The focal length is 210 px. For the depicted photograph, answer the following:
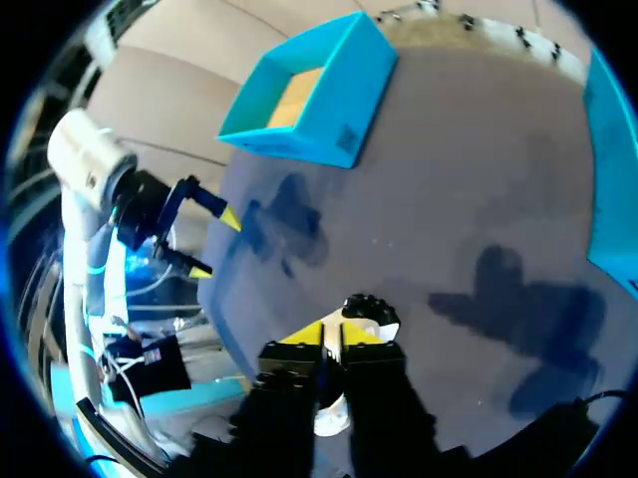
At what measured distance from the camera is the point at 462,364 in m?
0.214

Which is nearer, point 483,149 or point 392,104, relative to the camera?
point 483,149

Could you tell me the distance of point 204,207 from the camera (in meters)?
0.235

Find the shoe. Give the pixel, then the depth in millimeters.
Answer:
(373,311), 267 millimeters

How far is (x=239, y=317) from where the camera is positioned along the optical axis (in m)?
0.543

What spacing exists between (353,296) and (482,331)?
20.1 centimetres

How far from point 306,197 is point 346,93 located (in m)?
0.216

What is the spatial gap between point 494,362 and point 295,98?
71.3cm

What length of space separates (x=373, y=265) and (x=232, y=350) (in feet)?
1.854

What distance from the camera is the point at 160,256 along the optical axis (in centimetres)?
22.9

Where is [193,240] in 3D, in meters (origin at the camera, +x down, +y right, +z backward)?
(-0.047, -1.386, -1.766)

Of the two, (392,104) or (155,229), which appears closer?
(155,229)

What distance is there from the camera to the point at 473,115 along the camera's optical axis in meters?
0.220

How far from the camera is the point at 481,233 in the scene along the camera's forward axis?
0.220 meters

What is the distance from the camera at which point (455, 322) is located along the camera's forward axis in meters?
0.231

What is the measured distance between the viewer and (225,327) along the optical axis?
60.4cm

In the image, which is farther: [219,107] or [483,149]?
[219,107]

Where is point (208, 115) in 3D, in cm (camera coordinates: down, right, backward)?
(-99.6, -94.9, -116.9)
